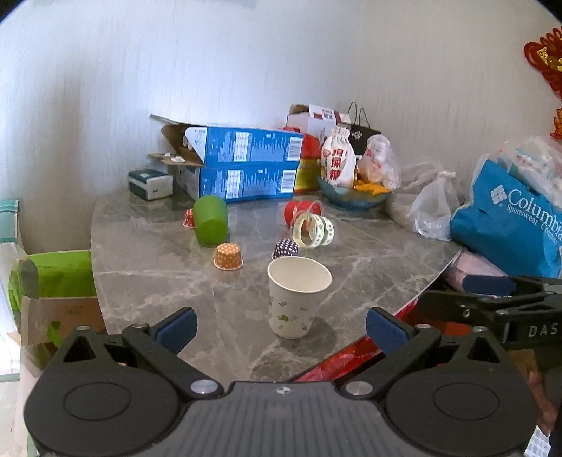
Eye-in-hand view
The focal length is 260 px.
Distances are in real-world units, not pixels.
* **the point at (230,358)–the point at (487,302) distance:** 24 centimeters
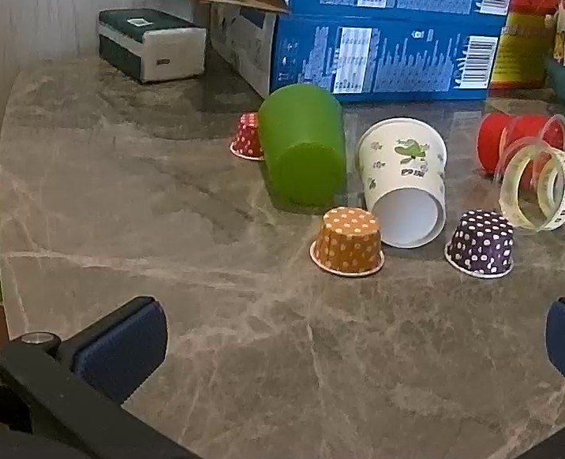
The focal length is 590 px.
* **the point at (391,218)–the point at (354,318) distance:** 9 centimeters
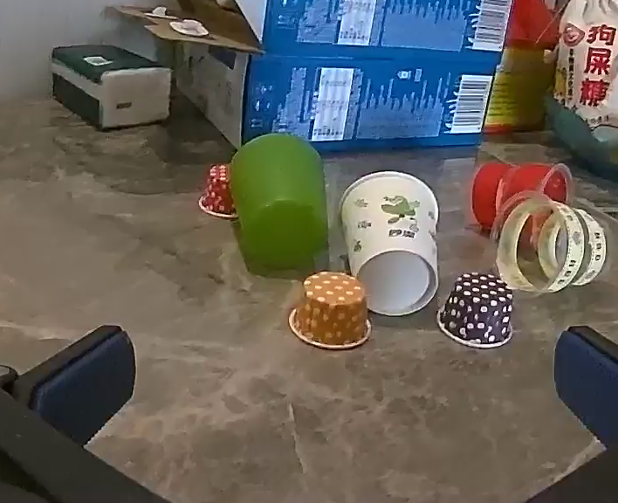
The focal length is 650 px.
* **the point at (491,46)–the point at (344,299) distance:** 46 centimeters
